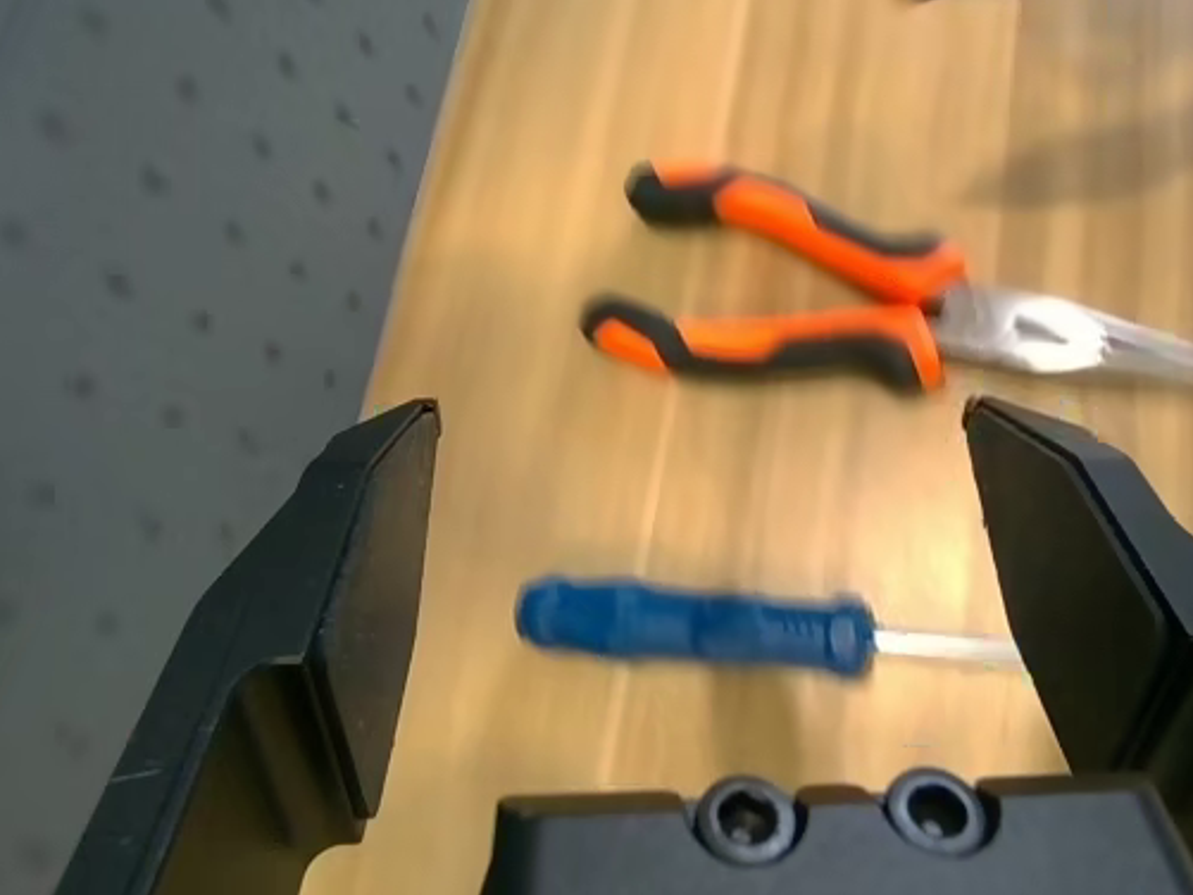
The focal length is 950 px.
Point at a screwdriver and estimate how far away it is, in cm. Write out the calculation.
Pixel: (686, 631)
Edge pixels: (766, 665), (771, 601)
Size in the image = √((771 - 766)² + (665 - 601)²) = 64 px
True size ≈ 1.5 cm
Depth = focal length · true size / size in the image = 950 · 1.5 / 64 = 22.3 cm
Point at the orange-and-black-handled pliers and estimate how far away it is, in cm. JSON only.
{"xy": [929, 315], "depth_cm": 23.1}
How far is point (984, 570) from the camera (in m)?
0.21
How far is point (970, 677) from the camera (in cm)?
20.9
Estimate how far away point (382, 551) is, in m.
0.10
